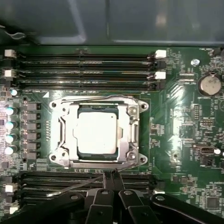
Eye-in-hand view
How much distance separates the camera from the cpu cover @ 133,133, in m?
0.187 metres
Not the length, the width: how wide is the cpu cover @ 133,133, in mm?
90 millimetres
